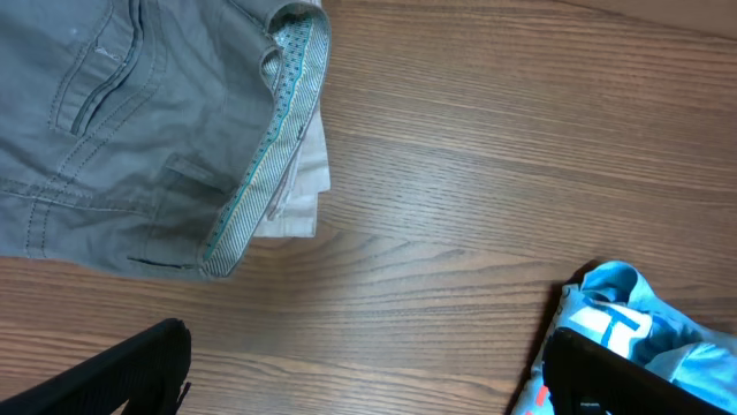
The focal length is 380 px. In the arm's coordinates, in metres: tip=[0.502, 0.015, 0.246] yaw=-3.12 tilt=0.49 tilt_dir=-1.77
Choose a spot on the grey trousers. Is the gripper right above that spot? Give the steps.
Grey trousers: at (159, 91)
Spot straight below the gripper: (335, 249)
Gap right in the picture ≈ -0.130 m
Gap up in the picture ≈ 0.119 m
Picture right, in the arm's axes = (cos(yaw), sin(yaw)) = (cos(-3.12), sin(-3.12)) = (-1.000, -0.022)
Picture up, in the arm's axes = (-sin(yaw), cos(yaw)) = (0.022, -1.000)
Move = gap right · picture right + gap up · picture up = -0.130 · (-1.000, -0.022) + 0.119 · (0.022, -1.000) = (0.133, -0.116) m
Goal = tip + move = (0.502, 0.015) + (0.133, -0.116) = (0.635, -0.101) m
Length of the move = √(0.133² + (-0.116)²) = 0.176 m
Lined up (within 0.02 m)? 0.176 ≥ 0.02, so no
